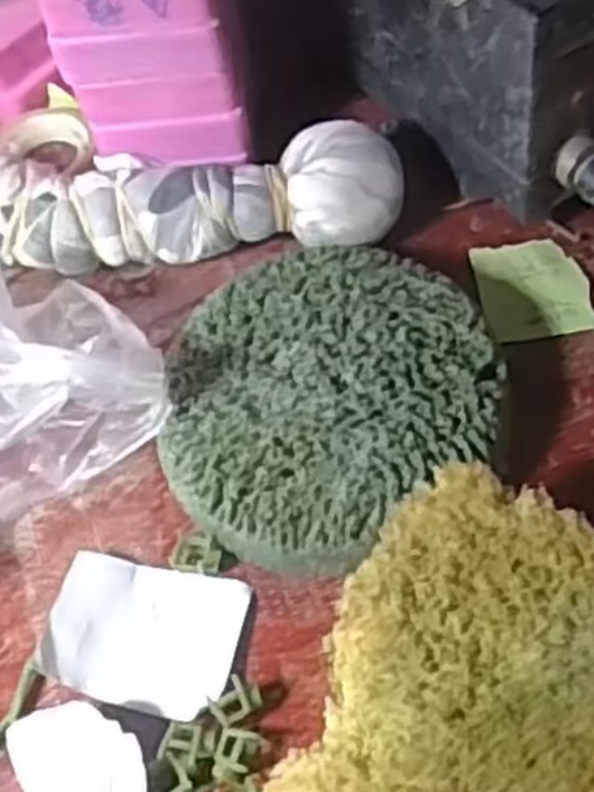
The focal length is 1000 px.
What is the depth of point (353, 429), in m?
0.29
